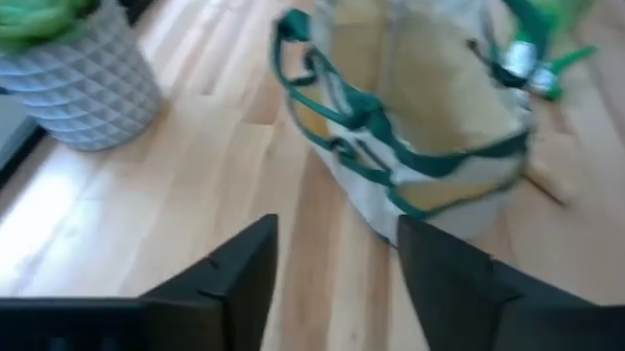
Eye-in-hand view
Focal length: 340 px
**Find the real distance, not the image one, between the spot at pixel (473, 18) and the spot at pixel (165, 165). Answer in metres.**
0.324 m

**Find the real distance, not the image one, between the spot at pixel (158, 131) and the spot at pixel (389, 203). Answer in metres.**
0.300 m

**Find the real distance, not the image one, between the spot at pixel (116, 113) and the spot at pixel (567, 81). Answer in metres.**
0.513 m

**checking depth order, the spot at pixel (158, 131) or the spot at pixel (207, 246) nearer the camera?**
the spot at pixel (207, 246)

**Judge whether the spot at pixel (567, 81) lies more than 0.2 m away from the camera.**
yes

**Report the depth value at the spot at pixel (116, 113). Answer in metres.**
0.361 m

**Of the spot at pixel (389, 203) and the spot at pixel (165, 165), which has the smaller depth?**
the spot at pixel (389, 203)

